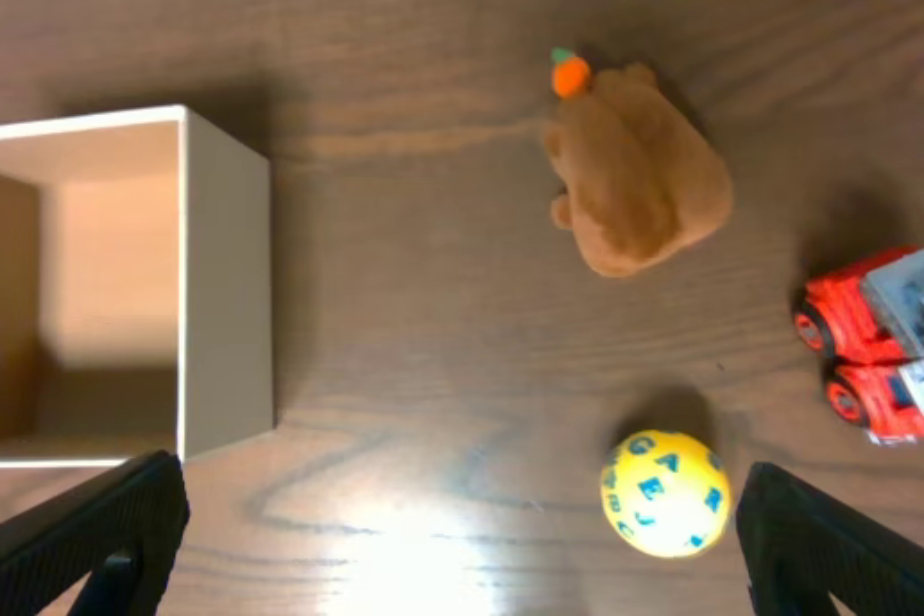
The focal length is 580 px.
I need to line up with the red truck. How far sideways in inches? -> 8.1 inches right
Would the hand remain short of the red truck following a 2.7 inches forward move along its axis? -> yes
